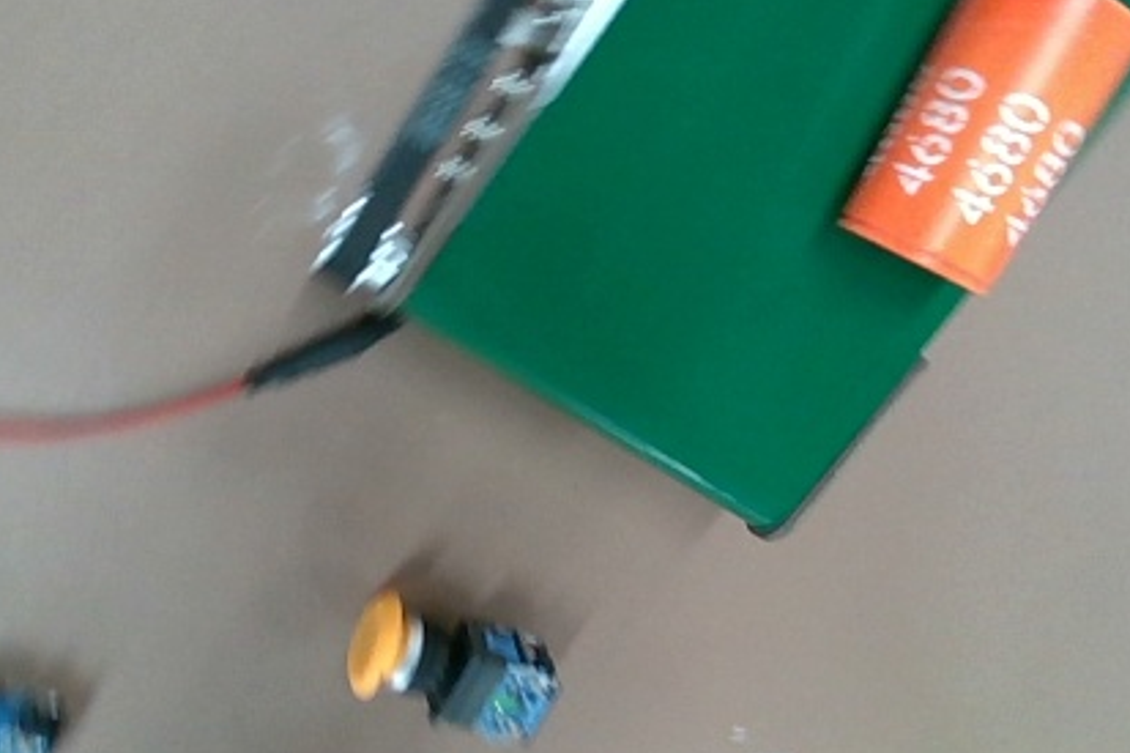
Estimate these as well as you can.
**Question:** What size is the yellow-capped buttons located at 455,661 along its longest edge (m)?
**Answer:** 0.083 m.

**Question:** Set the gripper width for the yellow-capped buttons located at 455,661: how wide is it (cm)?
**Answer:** 4.3 cm.

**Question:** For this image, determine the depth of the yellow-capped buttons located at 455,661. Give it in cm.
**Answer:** 41.5 cm.

